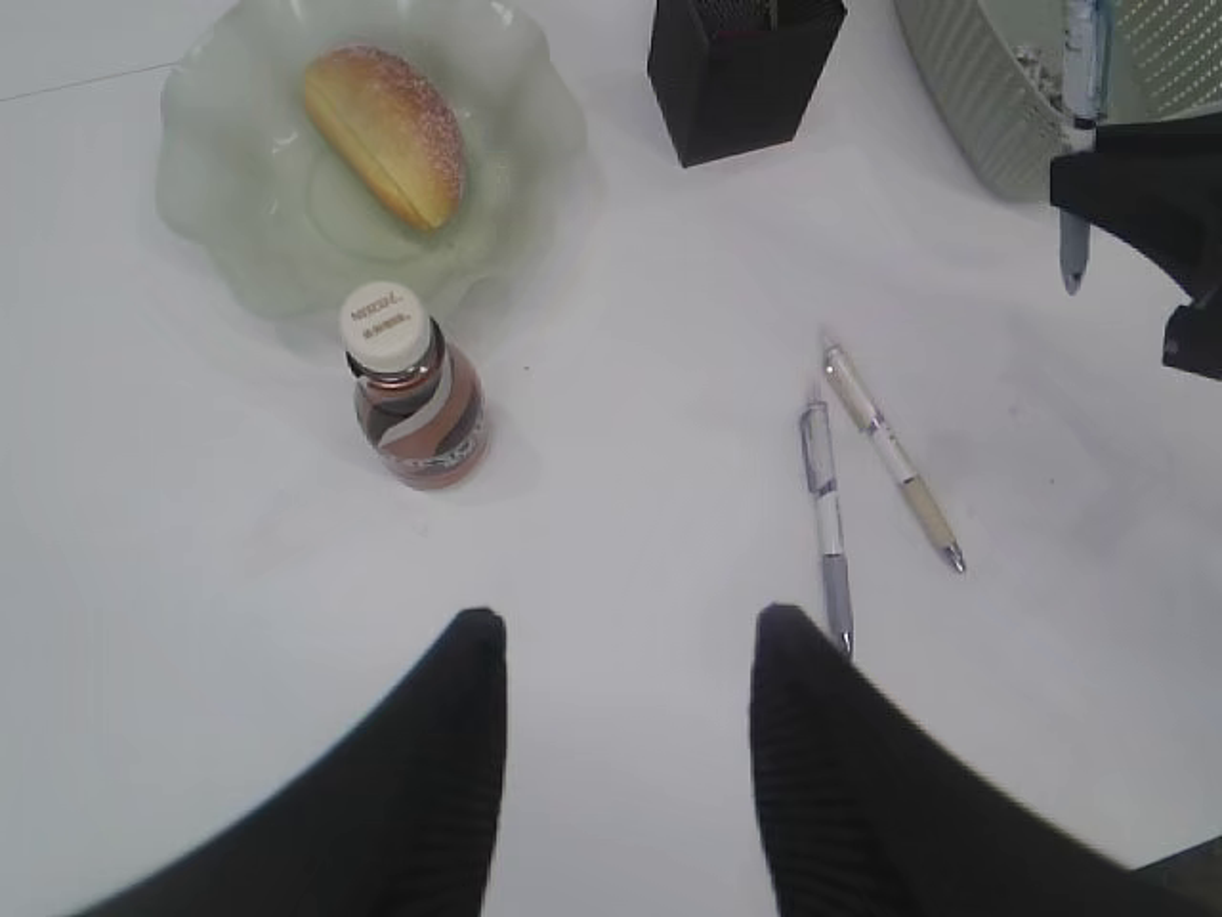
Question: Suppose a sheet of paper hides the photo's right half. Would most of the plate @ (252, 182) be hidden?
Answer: no

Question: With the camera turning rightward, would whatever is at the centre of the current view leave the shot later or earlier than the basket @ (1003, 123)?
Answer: earlier

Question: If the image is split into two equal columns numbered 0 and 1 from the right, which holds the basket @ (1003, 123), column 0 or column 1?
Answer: column 0

